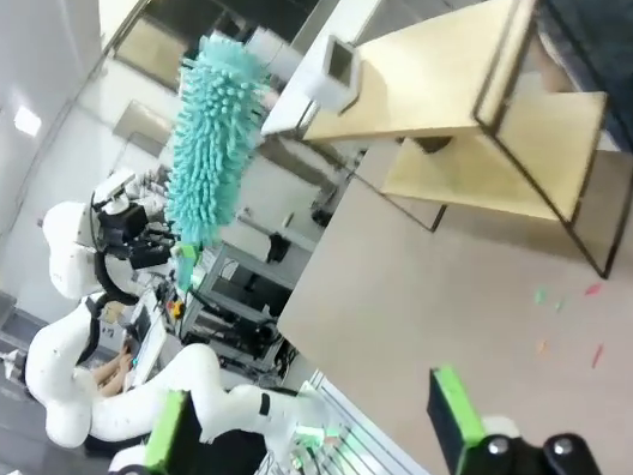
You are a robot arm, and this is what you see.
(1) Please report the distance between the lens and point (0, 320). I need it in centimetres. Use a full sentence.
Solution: The camera is separated from point (0, 320) by 444 centimetres.
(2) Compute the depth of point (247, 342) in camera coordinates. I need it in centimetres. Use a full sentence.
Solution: Measured from the camera, point (247, 342) is 264 centimetres away.
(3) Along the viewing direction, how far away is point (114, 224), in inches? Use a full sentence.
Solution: Point (114, 224) appears at a camera distance of 25 inches.
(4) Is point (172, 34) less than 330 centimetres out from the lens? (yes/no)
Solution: No.
